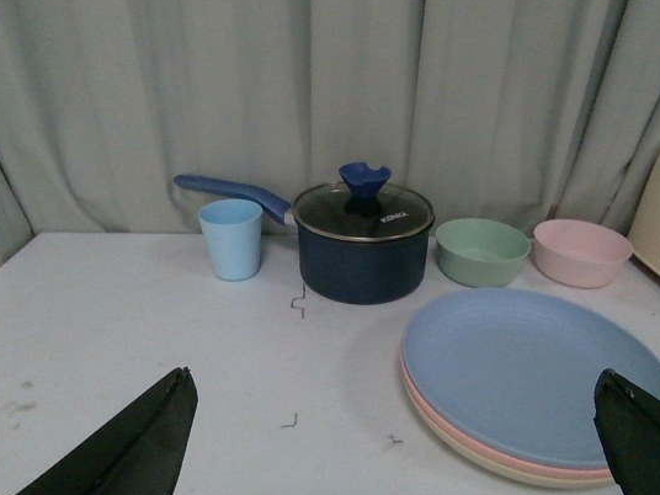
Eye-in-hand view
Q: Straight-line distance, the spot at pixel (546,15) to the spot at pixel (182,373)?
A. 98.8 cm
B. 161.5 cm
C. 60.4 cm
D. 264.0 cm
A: C
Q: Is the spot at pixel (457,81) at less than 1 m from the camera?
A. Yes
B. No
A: A
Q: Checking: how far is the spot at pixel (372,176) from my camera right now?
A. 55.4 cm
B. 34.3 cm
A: A
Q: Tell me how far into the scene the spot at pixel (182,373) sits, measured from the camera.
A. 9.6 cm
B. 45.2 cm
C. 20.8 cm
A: A
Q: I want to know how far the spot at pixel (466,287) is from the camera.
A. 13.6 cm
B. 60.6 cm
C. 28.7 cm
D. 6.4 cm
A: B
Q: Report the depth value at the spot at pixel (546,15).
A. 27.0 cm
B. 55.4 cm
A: B
